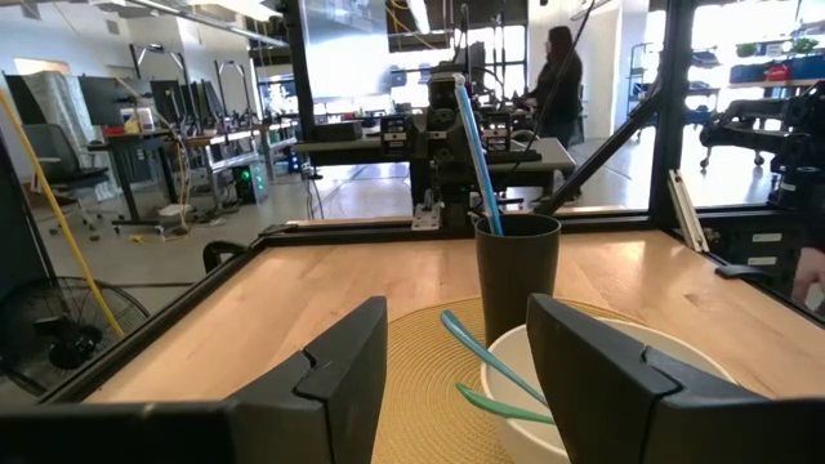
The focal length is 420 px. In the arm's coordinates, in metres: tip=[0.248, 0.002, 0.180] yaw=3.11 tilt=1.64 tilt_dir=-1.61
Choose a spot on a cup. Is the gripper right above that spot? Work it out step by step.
Cup: at (517, 257)
Where the gripper would land: below the picture
Gap right in the picture ~ 0.072 m
Gap up in the picture ~ 0.236 m
Picture right, in the arm's axes = (cos(yaw), sin(yaw)) = (cos(3.11), sin(3.11)) = (-1.000, 0.032)
Picture up, in the arm's axes = (-sin(yaw), cos(yaw)) = (-0.032, -1.000)
Move = gap right * picture right + gap up * picture up = 0.072 * (-1.000, 0.032) + 0.236 * (-0.032, -1.000) = (-0.080, -0.234) m
Target = tip + move = (0.248, 0.002) + (-0.080, -0.234) = (0.168, -0.232) m
Length of the move = sqrt((-0.080)**2 + (-0.234)**2) = 0.247 m
Lined up (within 0.02 m)? 0.247 >= 0.02, so no
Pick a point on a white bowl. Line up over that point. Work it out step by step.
White bowl: at (531, 438)
Where the gripper would land: below the picture
Gap right in the picture ~ 0.043 m
Gap up in the picture ~ 0.079 m
Picture right, in the arm's axes = (cos(yaw), sin(yaw)) = (cos(3.11), sin(3.11)) = (-1.000, 0.032)
Picture up, in the arm's axes = (-sin(yaw), cos(yaw)) = (-0.032, -1.000)
Move = gap right * picture right + gap up * picture up = 0.043 * (-1.000, 0.032) + 0.079 * (-0.032, -1.000) = (-0.046, -0.078) m
Target = tip + move = (0.248, 0.002) + (-0.046, -0.078) = (0.202, -0.076) m
Length of the move = sqrt((-0.046)**2 + (-0.078)**2) = 0.091 m
Already lined up (within 0.02 m)? 0.091 >= 0.02, so no
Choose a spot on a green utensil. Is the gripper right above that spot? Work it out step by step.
Green utensil: at (503, 410)
Where the gripper would land: below the picture
Gap right in the picture ~ 0.031 m
Gap up in the picture ~ 0.096 m
Picture right, in the arm's axes = (cos(yaw), sin(yaw)) = (cos(3.11), sin(3.11)) = (-1.000, 0.032)
Picture up, in the arm's axes = (-sin(yaw), cos(yaw)) = (-0.032, -1.000)
Move = gap right * picture right + gap up * picture up = 0.031 * (-1.000, 0.032) + 0.096 * (-0.032, -1.000) = (-0.034, -0.095) m
Target = tip + move = (0.248, 0.002) + (-0.034, -0.095) = (0.214, -0.093) m
Length of the move = sqrt((-0.034)**2 + (-0.095)**2) = 0.101 m
Lined up (within 0.02 m)? 0.101 >= 0.02, so no
